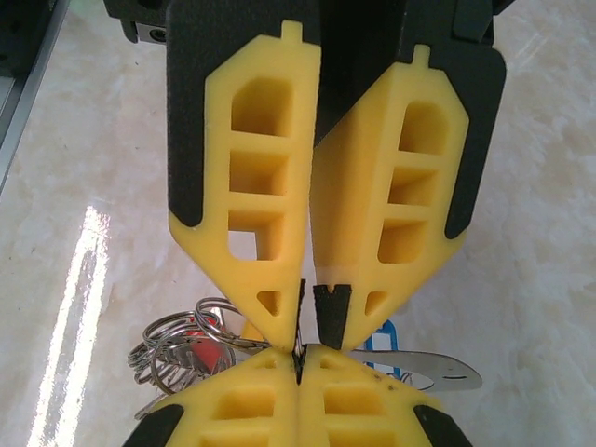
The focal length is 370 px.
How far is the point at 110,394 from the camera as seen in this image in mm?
214

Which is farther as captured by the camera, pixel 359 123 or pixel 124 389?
pixel 124 389

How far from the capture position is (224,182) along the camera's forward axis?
67 mm

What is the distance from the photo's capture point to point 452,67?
0.241ft

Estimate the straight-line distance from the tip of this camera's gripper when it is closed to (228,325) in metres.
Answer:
0.158

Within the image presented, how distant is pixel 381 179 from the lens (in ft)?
0.248

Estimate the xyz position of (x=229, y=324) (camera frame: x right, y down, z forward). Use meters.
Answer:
(-0.045, 0.064, 0.242)

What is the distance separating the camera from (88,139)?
276 millimetres

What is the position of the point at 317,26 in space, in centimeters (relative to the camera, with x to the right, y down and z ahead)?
(0.3, -3.6, 6.5)

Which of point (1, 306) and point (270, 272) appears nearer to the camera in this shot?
point (270, 272)

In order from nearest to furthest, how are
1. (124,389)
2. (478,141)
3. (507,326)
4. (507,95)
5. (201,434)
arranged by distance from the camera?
(201,434)
(478,141)
(124,389)
(507,326)
(507,95)

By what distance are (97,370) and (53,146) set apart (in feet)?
0.544

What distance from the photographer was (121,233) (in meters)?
0.253

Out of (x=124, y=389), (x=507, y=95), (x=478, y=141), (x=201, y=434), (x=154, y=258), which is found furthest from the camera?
(x=507, y=95)

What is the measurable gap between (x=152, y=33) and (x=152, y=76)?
0.796 ft

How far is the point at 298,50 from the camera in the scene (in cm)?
6.5

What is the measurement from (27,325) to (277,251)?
22.3 cm

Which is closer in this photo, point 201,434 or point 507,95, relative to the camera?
point 201,434

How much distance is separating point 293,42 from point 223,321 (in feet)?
0.673

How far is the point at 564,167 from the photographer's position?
0.355 m

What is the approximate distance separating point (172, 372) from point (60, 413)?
0.211 ft

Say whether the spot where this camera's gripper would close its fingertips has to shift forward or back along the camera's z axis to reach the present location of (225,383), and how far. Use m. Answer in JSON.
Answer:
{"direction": "back", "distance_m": 0.022}

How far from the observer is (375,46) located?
0.079 meters

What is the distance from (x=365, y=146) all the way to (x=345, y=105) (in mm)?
19

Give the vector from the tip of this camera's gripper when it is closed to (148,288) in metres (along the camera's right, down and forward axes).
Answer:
(-0.100, 0.005, 0.148)

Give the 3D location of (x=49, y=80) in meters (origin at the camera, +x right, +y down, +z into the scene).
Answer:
(-0.199, -0.118, 0.291)

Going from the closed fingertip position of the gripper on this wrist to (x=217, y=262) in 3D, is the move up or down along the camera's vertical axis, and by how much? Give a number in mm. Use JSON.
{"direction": "up", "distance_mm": 29}
